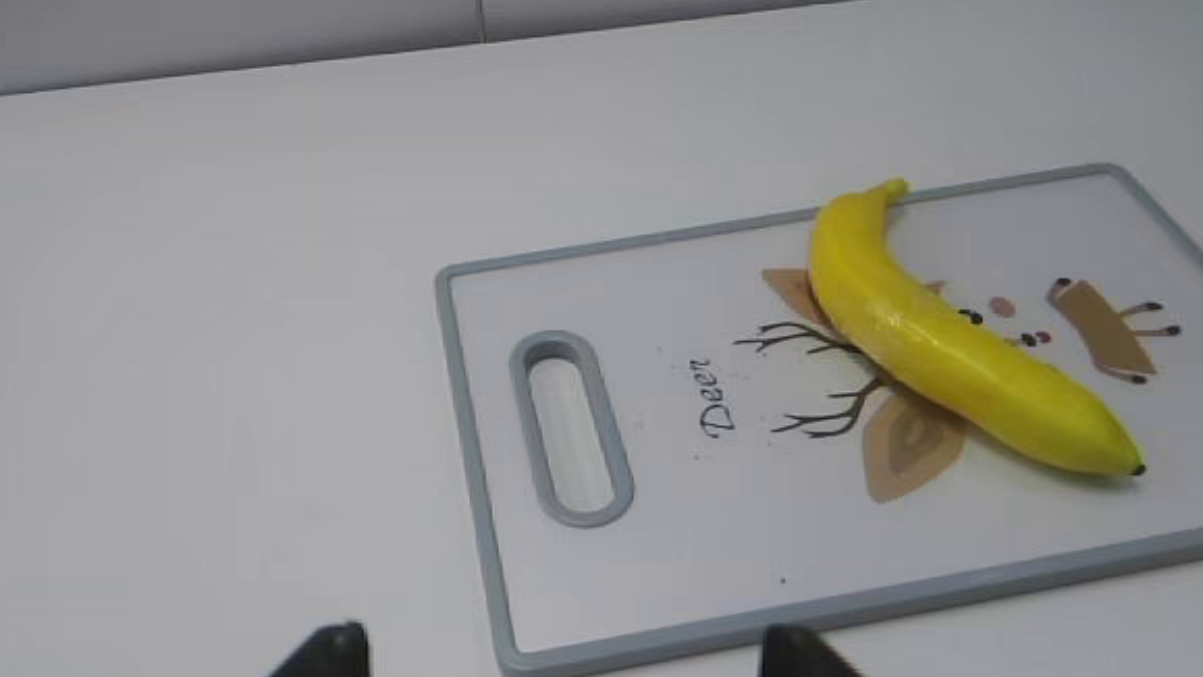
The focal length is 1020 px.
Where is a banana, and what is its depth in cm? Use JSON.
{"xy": [950, 360], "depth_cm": 41.3}
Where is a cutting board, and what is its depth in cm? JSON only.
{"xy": [697, 472], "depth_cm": 42.8}
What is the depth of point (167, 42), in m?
0.636
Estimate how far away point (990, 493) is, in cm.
41.5
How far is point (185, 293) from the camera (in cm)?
51.8
